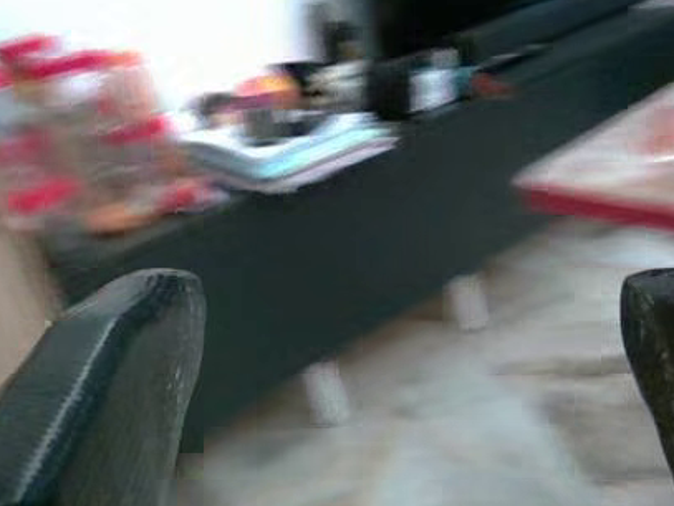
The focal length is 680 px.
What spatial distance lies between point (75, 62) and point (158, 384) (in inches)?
36.89

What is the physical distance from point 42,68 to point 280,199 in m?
0.365

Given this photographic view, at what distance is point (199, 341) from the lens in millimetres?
104

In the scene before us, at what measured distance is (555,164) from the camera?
42.4cm

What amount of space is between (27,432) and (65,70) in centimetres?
95.3

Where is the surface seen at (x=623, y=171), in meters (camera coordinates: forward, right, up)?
(0.379, 0.164, 0.047)

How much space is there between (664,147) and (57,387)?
40.2cm

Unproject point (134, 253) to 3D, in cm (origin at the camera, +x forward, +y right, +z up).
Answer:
(91.8, -27.1, -0.1)

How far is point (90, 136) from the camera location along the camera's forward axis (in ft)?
3.164

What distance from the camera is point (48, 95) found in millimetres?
921

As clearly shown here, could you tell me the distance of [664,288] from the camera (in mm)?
90

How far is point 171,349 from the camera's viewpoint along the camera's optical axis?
8.7 centimetres

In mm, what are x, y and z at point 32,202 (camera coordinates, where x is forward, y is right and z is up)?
(883, -392, 66)

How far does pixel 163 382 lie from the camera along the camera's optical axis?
0.274 feet

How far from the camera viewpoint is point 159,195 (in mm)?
1020

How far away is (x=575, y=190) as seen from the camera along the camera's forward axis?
1.260ft
